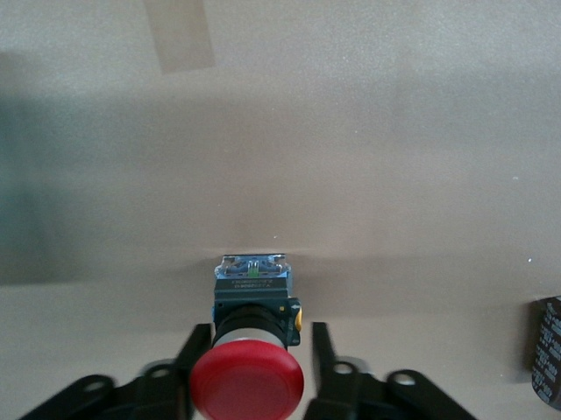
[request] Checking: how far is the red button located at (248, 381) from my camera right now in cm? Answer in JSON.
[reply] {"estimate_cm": 11.8}
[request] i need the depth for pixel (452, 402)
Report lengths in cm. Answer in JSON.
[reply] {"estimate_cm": 9.6}
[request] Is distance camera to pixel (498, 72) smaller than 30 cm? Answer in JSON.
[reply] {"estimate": true}
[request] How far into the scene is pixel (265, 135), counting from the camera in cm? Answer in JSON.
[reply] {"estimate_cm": 16.2}
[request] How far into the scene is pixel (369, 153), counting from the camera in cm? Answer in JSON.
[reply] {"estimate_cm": 16.7}
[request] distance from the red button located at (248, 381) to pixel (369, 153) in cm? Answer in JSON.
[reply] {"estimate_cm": 11.5}
